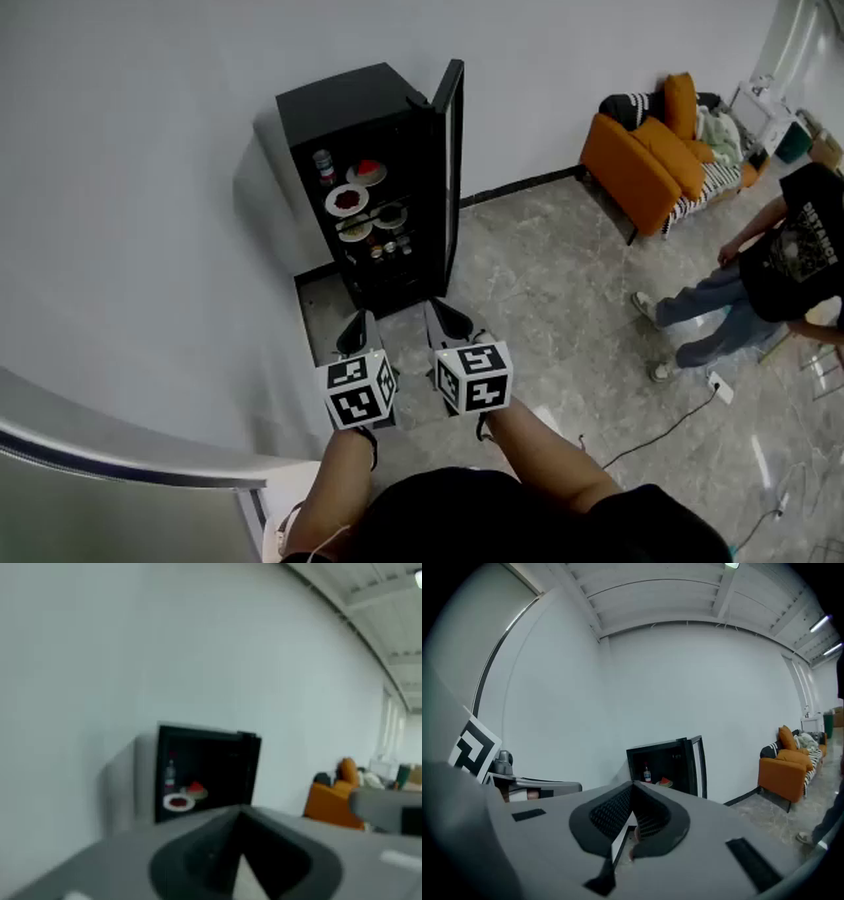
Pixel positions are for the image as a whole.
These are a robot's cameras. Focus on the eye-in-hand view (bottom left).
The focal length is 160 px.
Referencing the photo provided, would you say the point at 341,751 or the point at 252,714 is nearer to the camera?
the point at 252,714

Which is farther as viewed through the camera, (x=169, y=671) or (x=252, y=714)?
(x=252, y=714)

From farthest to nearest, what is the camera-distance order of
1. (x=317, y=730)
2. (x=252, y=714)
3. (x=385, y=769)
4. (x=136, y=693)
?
1. (x=385, y=769)
2. (x=317, y=730)
3. (x=252, y=714)
4. (x=136, y=693)

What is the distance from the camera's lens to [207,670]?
3.211 ft

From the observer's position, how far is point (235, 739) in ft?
2.131

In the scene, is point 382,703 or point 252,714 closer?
point 252,714

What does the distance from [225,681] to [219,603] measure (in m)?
0.573

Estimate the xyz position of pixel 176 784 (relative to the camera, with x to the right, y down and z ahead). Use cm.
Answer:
(-19.6, 29.8, 88.9)

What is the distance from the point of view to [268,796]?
4.156 feet

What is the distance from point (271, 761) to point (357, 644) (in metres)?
2.239

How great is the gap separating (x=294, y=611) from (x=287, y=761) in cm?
140.8

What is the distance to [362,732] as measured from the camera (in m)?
1.802

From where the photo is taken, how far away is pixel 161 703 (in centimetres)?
91.3

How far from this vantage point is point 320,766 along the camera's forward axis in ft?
4.848

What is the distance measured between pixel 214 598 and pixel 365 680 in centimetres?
249.1

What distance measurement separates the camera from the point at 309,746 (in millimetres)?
1373

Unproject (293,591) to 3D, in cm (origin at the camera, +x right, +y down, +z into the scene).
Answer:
(75.0, -140.0, 111.7)

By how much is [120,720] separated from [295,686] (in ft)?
4.355

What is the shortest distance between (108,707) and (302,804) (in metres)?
1.899

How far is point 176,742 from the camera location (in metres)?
0.860

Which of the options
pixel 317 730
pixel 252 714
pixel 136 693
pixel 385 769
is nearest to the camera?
pixel 136 693

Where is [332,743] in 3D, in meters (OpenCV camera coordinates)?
(1.394, 0.142, 1.516)

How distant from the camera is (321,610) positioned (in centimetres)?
125.8
